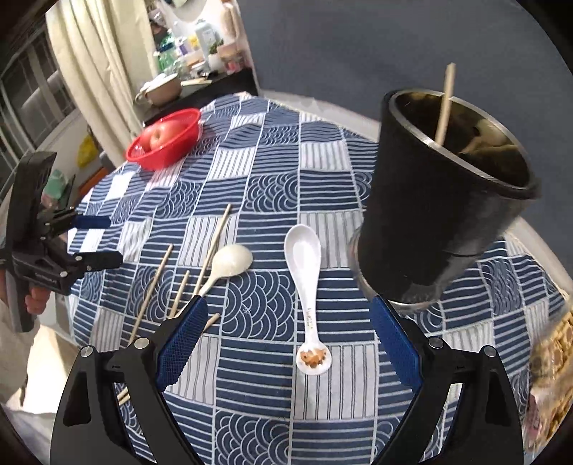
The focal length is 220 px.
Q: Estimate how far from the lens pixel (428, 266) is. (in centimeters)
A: I'd estimate 11.8 centimeters.
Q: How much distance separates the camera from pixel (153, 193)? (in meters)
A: Maybe 0.336 meters.
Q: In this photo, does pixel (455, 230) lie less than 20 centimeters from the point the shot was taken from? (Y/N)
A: Y
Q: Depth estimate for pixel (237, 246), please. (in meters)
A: The depth is 0.238 meters.
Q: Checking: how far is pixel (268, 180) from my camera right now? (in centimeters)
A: 30.5 centimeters, roughly.
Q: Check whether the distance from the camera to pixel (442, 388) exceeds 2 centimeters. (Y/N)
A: Y
